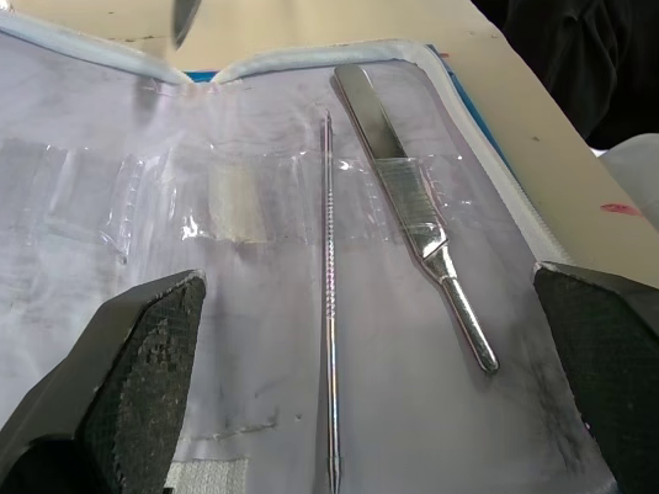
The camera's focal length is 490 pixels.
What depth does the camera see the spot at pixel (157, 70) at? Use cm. about 17.0 centimetres
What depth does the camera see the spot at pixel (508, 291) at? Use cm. about 10.7 centimetres
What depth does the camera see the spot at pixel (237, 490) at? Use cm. about 8.0 centimetres
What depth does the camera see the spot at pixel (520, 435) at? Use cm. about 8.5 centimetres
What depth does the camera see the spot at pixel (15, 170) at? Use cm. about 11.9 centimetres
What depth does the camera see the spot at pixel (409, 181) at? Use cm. about 13.3 centimetres
